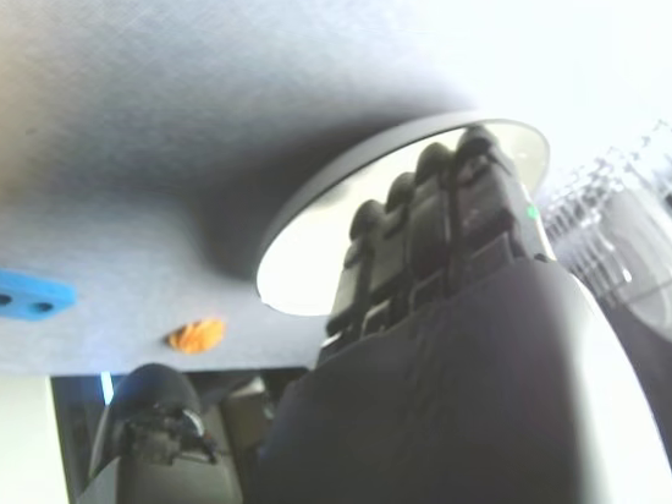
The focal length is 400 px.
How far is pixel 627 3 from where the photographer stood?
0.594 ft

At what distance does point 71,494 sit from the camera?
0.48 m

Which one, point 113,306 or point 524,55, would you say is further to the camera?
point 113,306

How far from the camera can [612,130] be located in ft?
0.98

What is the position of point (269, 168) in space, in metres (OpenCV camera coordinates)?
(-0.031, -0.039, 0.191)

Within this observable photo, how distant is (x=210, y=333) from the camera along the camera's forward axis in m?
0.34

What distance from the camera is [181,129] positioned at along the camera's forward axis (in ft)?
0.50

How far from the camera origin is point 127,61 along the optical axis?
0.404 feet

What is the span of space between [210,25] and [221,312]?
0.24 metres

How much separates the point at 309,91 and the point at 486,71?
0.09 metres

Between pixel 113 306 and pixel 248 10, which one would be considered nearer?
pixel 248 10

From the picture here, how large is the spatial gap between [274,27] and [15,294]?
0.533 feet

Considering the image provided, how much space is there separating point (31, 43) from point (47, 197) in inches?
2.54

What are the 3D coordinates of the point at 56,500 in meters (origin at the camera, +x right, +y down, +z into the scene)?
(-0.317, 0.283, 0.465)

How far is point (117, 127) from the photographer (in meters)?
0.14

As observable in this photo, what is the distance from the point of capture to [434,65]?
173mm

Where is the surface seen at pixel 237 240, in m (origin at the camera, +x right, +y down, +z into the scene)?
(-0.056, -0.007, 0.236)

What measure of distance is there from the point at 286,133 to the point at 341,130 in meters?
0.03

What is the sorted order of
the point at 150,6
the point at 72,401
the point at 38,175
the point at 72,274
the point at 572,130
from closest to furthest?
the point at 150,6 → the point at 38,175 → the point at 72,274 → the point at 572,130 → the point at 72,401

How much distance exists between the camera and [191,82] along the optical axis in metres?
0.14

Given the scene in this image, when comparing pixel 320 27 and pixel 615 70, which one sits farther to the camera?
pixel 615 70

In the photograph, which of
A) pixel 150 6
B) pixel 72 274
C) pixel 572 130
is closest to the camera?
pixel 150 6
